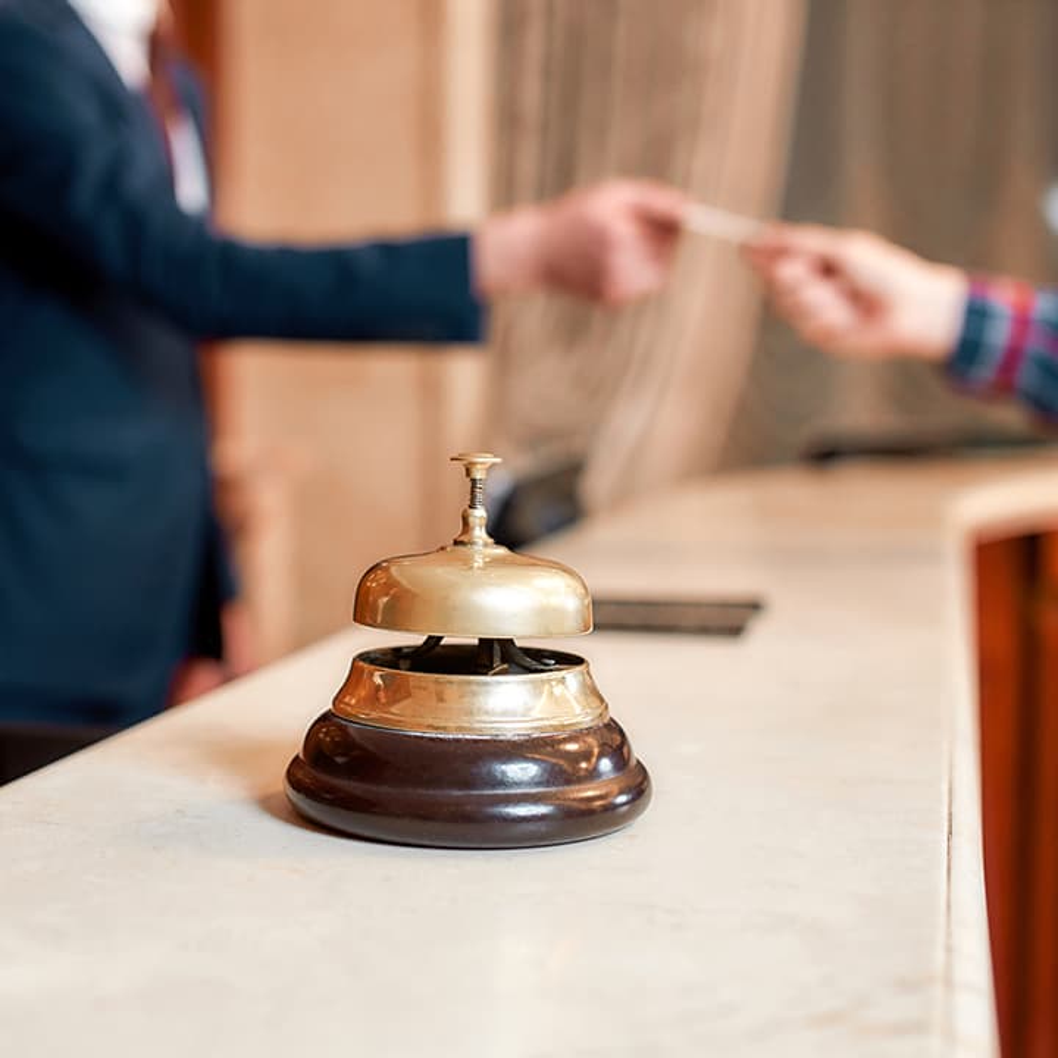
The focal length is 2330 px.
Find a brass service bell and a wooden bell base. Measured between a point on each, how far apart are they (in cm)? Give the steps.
Brass service bell: pixel (469, 706), depth ≈ 67.5 cm
Wooden bell base: pixel (466, 785), depth ≈ 66.1 cm
Gap across the image ≈ 2.2 cm
Depth gap = 67.5 - 66.1 = 1.4 cm
Straight-line distance = √(gap across the image² + depth gap²) = √(2.2² + 1.4²) = 2.6 cm
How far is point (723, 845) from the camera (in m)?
0.679
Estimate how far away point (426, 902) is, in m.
0.622
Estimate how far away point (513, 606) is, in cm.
67.0
